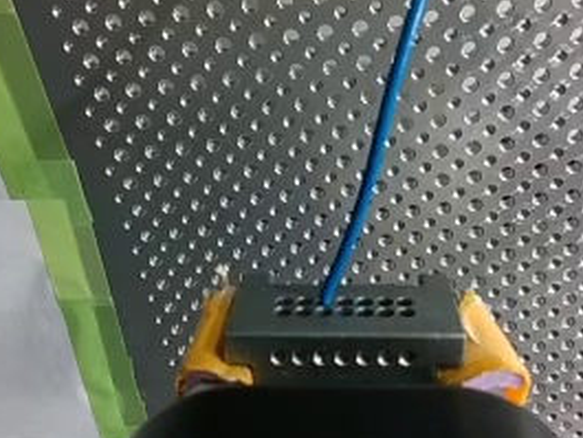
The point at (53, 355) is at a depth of 52.5 centimetres.
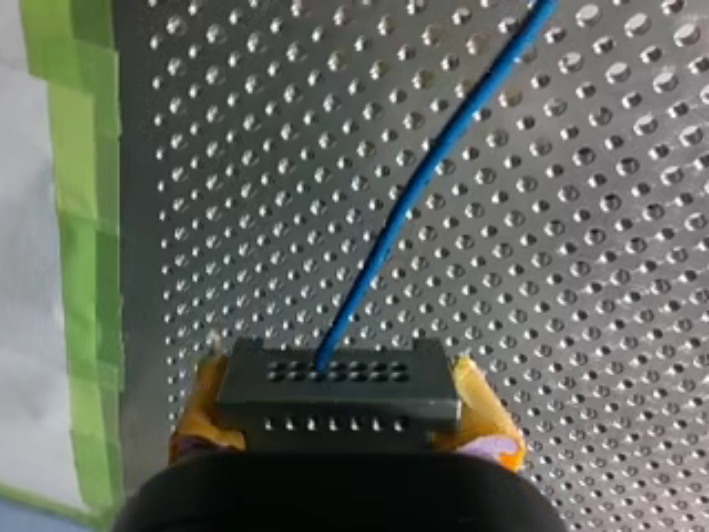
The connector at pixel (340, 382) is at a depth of 11.8 centimetres.
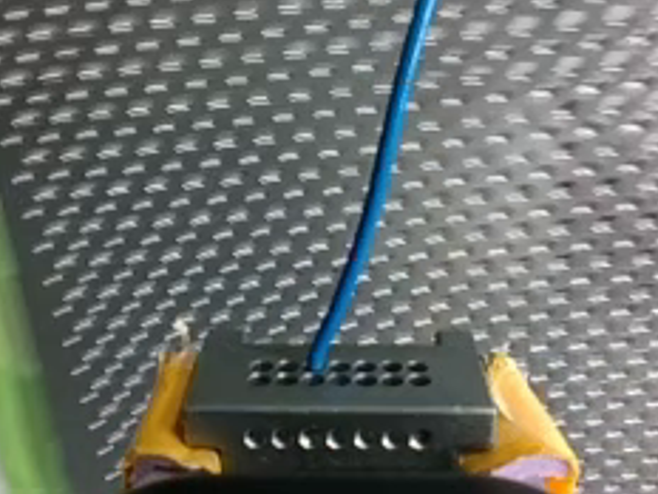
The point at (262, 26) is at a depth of 39.2 centimetres.
